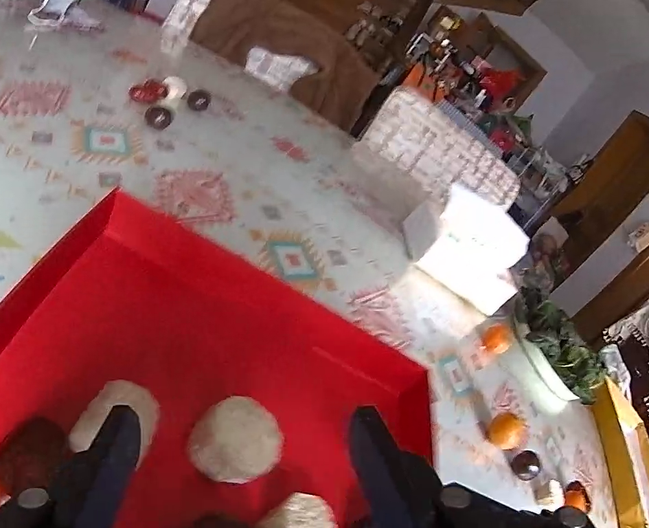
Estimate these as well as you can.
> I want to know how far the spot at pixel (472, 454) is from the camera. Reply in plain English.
By my estimate, the spot at pixel (472, 454) is 305 millimeters from the camera.
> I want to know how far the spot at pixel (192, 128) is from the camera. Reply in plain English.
By my estimate, the spot at pixel (192, 128) is 402 millimeters from the camera.
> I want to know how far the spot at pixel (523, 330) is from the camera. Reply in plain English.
By my estimate, the spot at pixel (523, 330) is 536 millimeters from the camera.
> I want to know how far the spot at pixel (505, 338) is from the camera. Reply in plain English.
By my estimate, the spot at pixel (505, 338) is 440 millimeters from the camera.
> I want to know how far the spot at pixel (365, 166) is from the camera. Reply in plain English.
By my estimate, the spot at pixel (365, 166) is 629 millimeters from the camera.
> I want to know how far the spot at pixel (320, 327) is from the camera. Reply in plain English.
By my estimate, the spot at pixel (320, 327) is 261 millimeters from the camera.
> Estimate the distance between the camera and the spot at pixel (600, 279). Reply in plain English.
The z-distance from the camera to the spot at pixel (600, 279) is 2686 millimeters.
